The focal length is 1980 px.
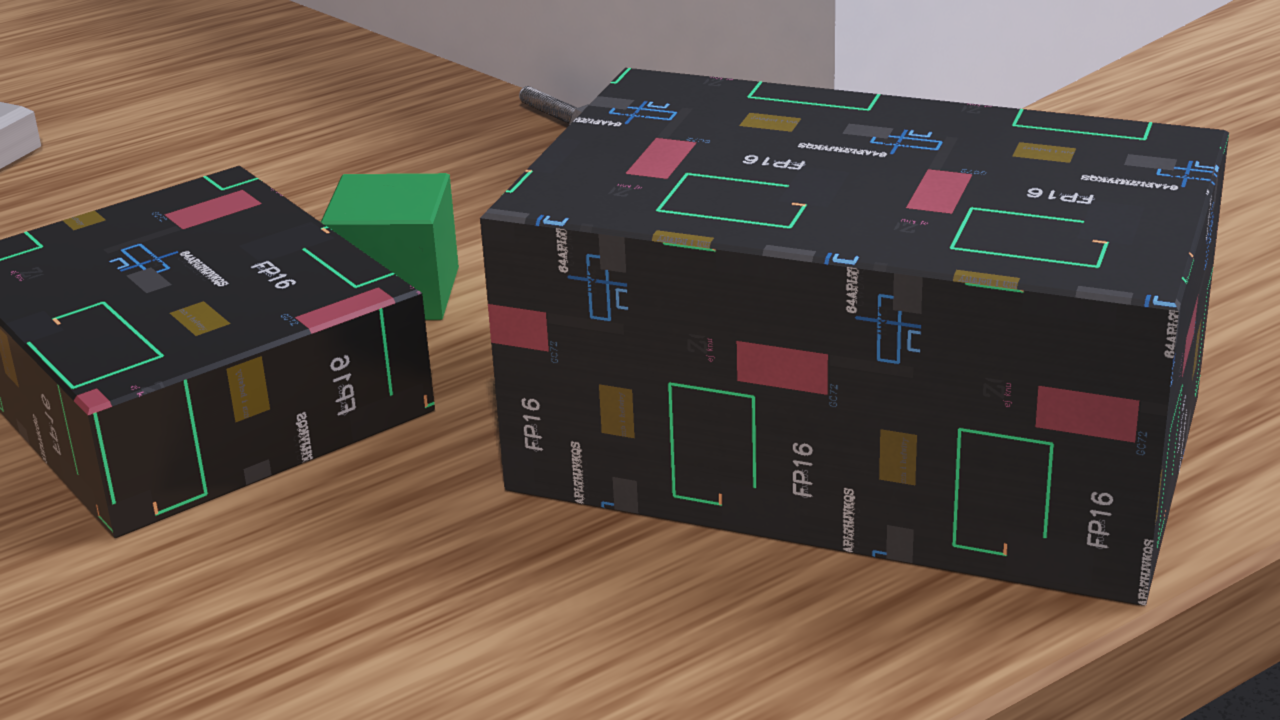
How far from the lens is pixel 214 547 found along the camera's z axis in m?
0.37

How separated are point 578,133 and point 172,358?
0.09 m

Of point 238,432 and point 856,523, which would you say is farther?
point 238,432

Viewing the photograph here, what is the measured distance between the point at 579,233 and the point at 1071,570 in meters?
0.10

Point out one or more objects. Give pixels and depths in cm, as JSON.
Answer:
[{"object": "block", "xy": [402, 228], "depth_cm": 43.1}]

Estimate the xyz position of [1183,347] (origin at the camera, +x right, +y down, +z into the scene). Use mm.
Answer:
(92, -2, 337)

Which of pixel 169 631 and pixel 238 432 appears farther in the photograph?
pixel 238 432

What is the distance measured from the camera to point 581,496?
1.235 feet

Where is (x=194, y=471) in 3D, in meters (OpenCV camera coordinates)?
(-0.085, 0.021, 0.379)

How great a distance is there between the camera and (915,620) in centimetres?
34.4

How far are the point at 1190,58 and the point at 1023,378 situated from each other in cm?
25.9

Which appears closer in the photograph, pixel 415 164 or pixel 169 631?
pixel 169 631

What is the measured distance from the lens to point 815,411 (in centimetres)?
34.8

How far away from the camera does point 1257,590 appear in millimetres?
358

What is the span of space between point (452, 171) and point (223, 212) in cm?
9.4

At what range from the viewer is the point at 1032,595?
1.143ft

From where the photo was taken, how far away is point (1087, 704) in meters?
0.34

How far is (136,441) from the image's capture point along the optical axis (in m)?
0.37
